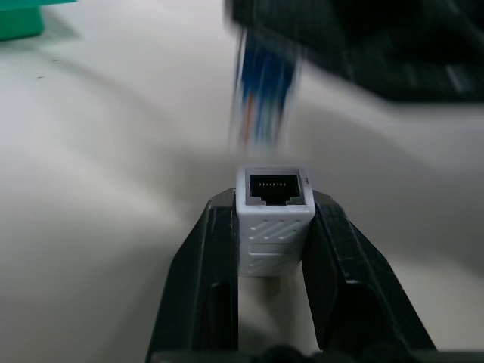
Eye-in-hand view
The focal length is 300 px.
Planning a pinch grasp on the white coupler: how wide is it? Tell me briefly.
Measured across, the white coupler comes to 1.9 cm.
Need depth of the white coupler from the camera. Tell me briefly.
Seen from the camera, the white coupler lies at a depth of 8.0 cm.
